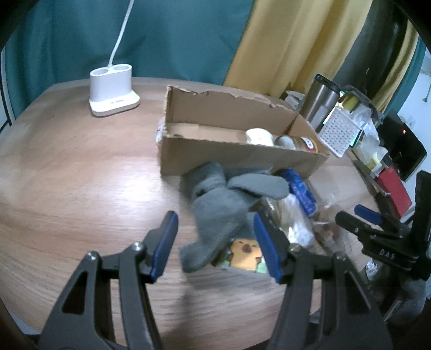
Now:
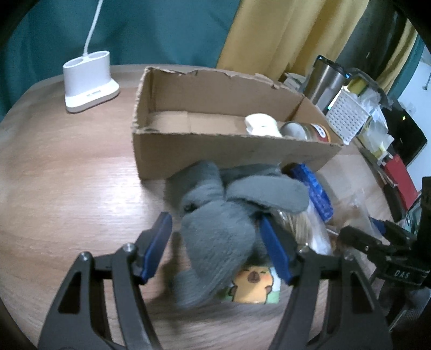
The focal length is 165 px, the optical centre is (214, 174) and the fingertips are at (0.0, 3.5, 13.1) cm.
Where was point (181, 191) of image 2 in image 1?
[193, 183]
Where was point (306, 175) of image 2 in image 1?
[293, 177]
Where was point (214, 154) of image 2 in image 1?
[220, 157]
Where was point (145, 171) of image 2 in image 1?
[166, 168]
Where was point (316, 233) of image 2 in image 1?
[298, 220]
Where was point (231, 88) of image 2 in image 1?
[235, 107]
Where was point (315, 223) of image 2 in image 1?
[298, 213]
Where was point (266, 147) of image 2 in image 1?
[259, 154]
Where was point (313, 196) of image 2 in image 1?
[298, 195]
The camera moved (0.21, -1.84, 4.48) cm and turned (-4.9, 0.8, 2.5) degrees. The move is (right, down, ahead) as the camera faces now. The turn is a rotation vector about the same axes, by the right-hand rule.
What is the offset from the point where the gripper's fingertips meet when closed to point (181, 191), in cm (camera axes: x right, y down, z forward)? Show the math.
In image 1: (193, 183)
Lens distortion: small
Corrected for the turn = (193, 183) rotated by (4.9, -0.8, -2.5) degrees = (191, 170)
Disparity in y = 170 - 191 = -21 px
Pixels from centre = 170 - 174 = -4 px
Depth = (focal length · move down - pixels from centre · move ahead) / disparity = (165 · (-1.84) - (-4) · 4.48) / (-21) = (-303.6 - (-17.92)) / (-21) = -285.68 / (-21) = 13.6 cm
Right of the camera = (x - centre x) · depth / focal length = (181 - 214) · 13.6 / 165 = -2.7 cm
Down from the camera = (y - centre y) · depth / focal length = (191 - 174) · 13.6 / 165 = 1.4 cm
From the fingertips = (right, down, depth) - fingertips = (-2.7, 1.4, 13.6) - (0.0, 3.5, 13.1) = (-2.7, -2.1, 0.5) cm
Between the fingers? no
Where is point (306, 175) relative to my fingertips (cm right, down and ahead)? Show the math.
In image 1: (293, 177)
Lens distortion: too large to triangulate
Estimated depth ≈ 16.2 cm
Right of the camera ≈ 10.2 cm
Down from the camera ≈ 0.1 cm
From the fingertips = (right, down, depth) - fingertips = (10.2, 0.1, 16.2) - (0.0, 3.5, 13.1) = (10.2, -3.4, 3.1) cm
Between the fingers? no
